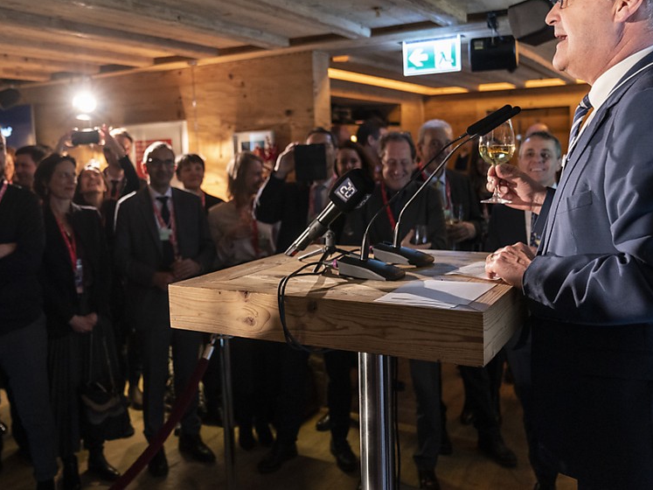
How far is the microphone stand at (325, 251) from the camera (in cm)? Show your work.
Opposite edges: (300, 270), (334, 239)
True span across the view ≈ 10.6 cm
Span in pixels = sqrt((334 - 300)^2 + (270 - 239)^2) = 46 px
Focal length ≈ 570 px
Distance from the camera = focal length * true span / span in pixels = 570 * 10.6 / 46 = 131.3 cm
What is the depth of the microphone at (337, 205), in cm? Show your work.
Opposite edges: (284, 252), (371, 178)
True span across the view ≈ 24.8 cm
Span in pixels = sqrt((371 - 284)^2 + (252 - 178)^2) = 114 px
Distance from the camera = focal length * true span / span in pixels = 570 * 24.8 / 114 = 124.0 cm
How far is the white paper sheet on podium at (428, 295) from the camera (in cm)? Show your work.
Opposite edges: (377, 301), (494, 285)
True span across the view ≈ 21.0 cm
Span in pixels = sqrt((494 - 377)^2 + (301 - 285)^2) = 118 px
Distance from the camera = focal length * true span / span in pixels = 570 * 21.0 / 118 = 101.4 cm
